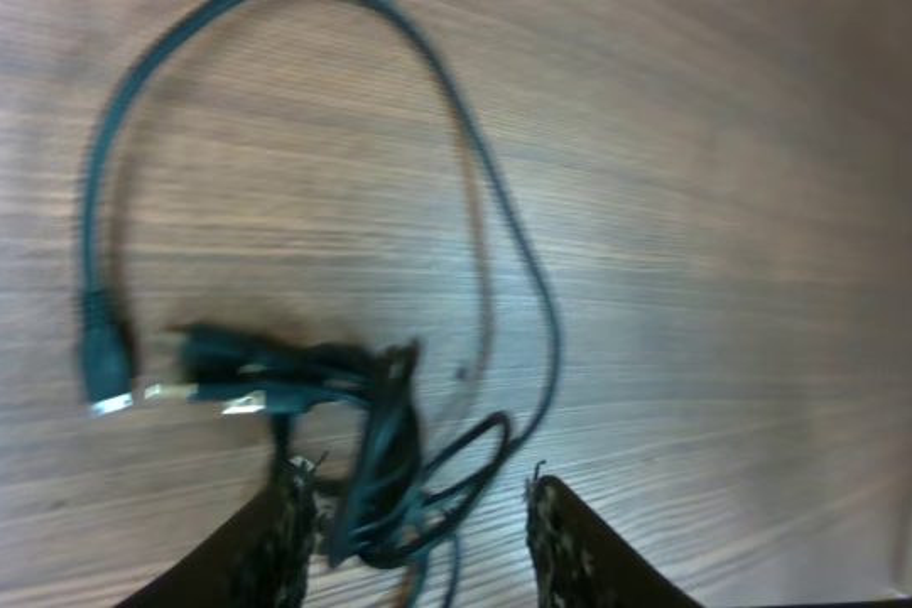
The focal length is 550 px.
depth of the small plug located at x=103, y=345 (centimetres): 18.1
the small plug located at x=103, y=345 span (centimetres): 4.3
